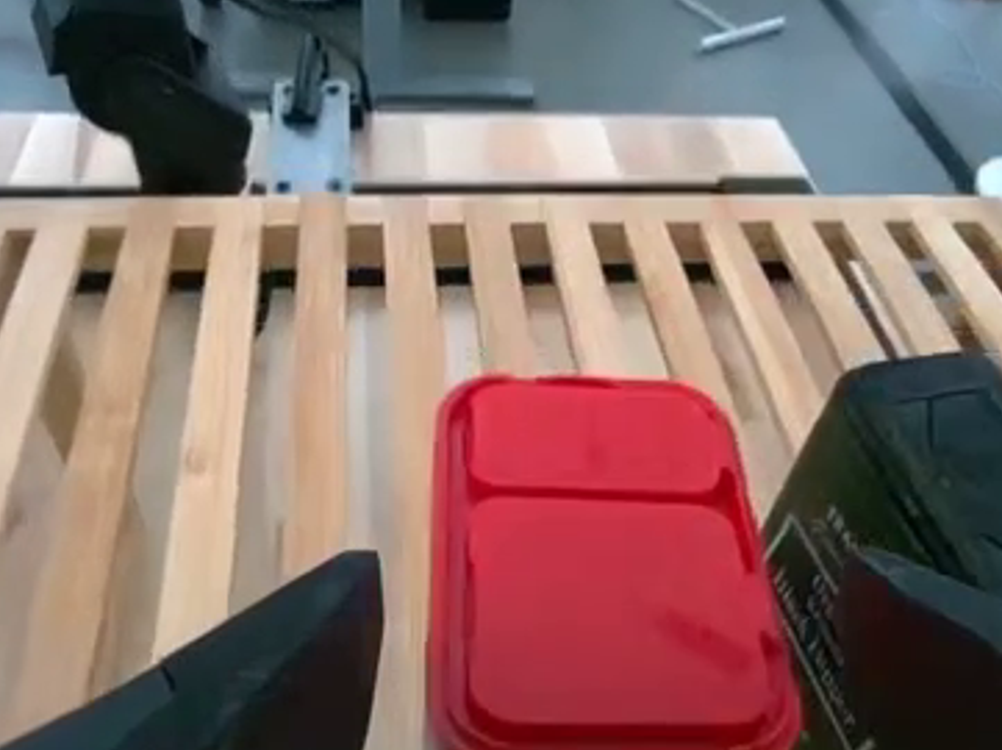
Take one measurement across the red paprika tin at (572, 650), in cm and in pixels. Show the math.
Actual size ≈ 4.6 cm
Edge pixels: (425, 646), (789, 658)
Size in the image = √((789 − 425)² + (658 − 646)²) = 364 px
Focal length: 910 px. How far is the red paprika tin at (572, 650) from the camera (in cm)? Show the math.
Depth = focal length × actual size / size in the image = 910 × 4.6 / 364 = 11.5 cm
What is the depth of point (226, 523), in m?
0.215
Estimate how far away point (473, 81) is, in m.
2.213
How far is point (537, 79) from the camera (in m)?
2.254
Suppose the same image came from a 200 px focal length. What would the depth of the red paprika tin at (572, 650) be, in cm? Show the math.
Depth = focal length × actual size / size in the image = 200 × 4.6 / 364 = 2.5 cm
